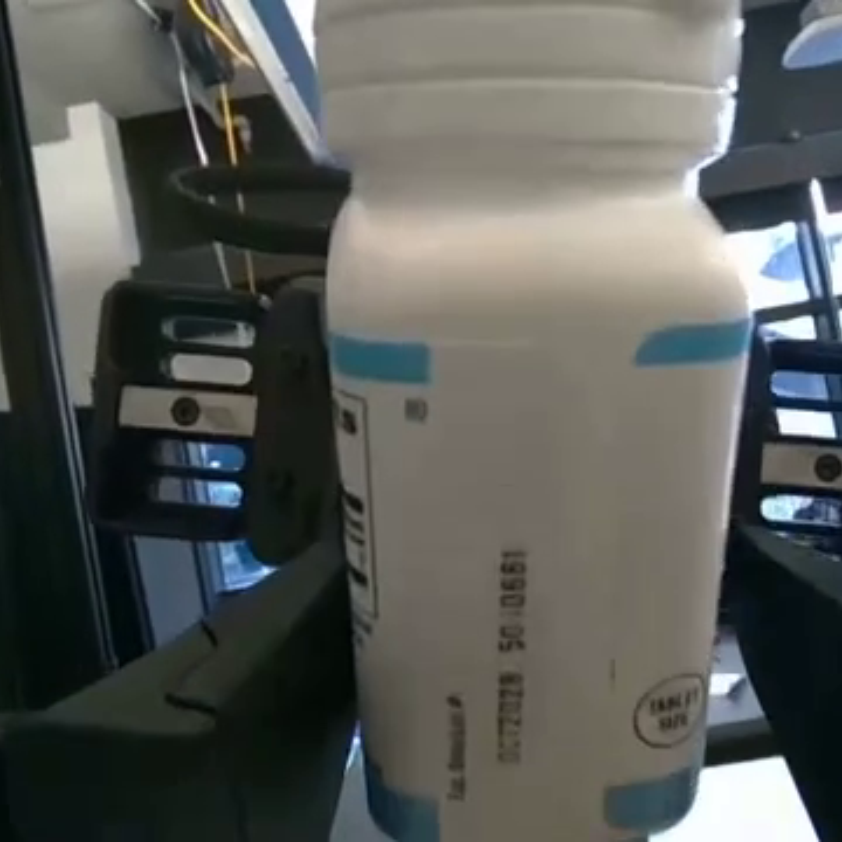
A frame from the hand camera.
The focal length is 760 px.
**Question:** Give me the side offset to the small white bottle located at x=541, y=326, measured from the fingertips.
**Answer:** left: 0.7 centimeters

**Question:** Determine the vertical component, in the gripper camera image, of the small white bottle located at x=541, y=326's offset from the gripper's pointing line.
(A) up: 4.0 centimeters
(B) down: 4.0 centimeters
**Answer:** A

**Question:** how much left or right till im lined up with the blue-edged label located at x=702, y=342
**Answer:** right: 0.8 centimeters

